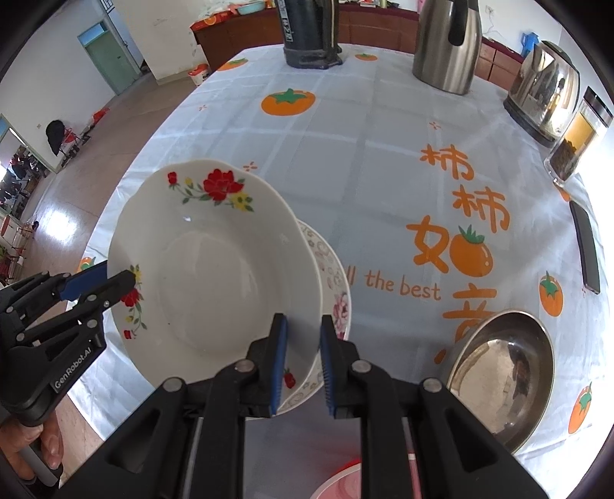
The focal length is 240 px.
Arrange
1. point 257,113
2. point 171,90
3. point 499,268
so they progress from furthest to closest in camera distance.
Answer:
point 171,90
point 257,113
point 499,268

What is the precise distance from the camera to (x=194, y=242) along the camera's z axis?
0.510 ft

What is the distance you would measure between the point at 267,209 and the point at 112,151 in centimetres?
328.7

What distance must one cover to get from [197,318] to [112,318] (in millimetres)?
195

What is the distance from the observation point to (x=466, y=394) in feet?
0.458

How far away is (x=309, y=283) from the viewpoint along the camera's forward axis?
115mm

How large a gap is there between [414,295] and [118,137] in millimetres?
3582

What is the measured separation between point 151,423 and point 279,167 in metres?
0.275

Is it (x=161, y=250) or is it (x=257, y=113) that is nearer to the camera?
(x=161, y=250)

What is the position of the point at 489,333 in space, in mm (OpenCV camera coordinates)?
(145, 54, 130)

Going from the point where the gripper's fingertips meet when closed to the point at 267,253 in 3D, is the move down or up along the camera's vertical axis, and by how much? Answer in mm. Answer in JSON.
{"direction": "up", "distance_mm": 42}

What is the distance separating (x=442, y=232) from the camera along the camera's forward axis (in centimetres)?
21.0

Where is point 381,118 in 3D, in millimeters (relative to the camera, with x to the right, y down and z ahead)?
(117, -209, 280)

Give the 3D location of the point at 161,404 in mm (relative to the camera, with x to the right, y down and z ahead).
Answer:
(-44, 45, 55)

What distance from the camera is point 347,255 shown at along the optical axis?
217mm

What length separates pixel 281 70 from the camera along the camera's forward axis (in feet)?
1.244

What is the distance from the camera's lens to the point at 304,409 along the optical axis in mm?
174

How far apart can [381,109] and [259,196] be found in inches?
11.66

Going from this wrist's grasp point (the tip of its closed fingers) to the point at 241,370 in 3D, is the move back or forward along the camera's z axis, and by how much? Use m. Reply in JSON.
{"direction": "back", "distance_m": 0.054}

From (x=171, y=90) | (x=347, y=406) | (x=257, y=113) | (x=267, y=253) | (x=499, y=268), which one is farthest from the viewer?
(x=171, y=90)

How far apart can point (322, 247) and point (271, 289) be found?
63 mm

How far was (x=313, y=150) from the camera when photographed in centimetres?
27.0

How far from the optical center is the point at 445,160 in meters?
0.240

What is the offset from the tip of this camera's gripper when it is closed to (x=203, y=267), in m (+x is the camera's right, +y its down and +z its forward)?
(-0.068, -0.033, 0.025)

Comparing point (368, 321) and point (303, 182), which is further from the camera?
point (303, 182)

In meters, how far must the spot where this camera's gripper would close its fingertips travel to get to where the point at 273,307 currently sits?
0.021

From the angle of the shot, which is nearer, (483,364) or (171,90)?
(483,364)
